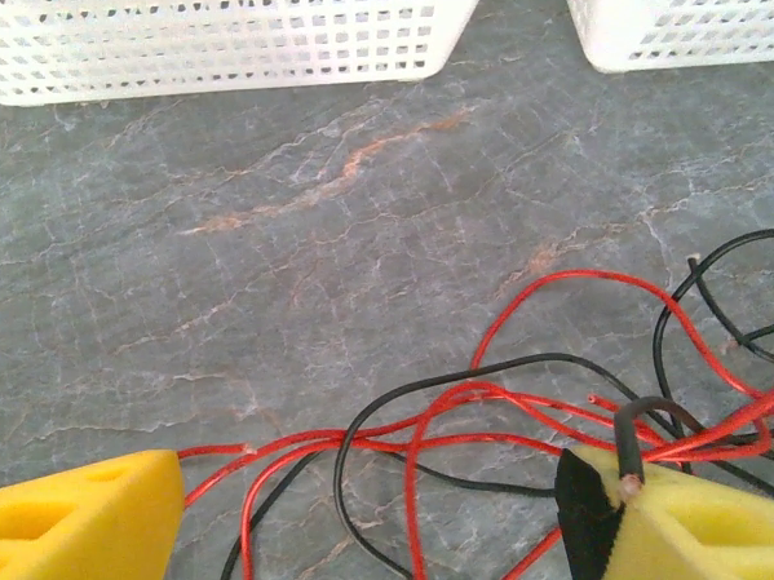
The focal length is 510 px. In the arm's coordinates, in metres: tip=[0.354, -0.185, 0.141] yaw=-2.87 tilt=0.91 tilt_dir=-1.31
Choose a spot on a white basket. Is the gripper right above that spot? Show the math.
White basket: at (31, 39)
Where the gripper would land: (362, 508)
Gap right in the image ≈ -0.156 m
Gap up in the image ≈ 0.203 m
Image right, in the arm's axes = (cos(yaw), sin(yaw)) = (cos(-2.87), sin(-2.87)) = (-0.963, -0.268)
Image up, in the arm's axes = (-sin(yaw), cos(yaw)) = (0.268, -0.963)
Move = gap right · image right + gap up · image up = -0.156 · (-0.963, -0.268) + 0.203 · (0.268, -0.963) = (0.205, -0.154) m
Goal = tip + move = (0.354, -0.185) + (0.205, -0.154) = (0.559, -0.339) m
Length of the move = √(0.205² + (-0.154)²) = 0.256 m
Lined up (within 0.02 m)? 0.256 ≥ 0.02, so no
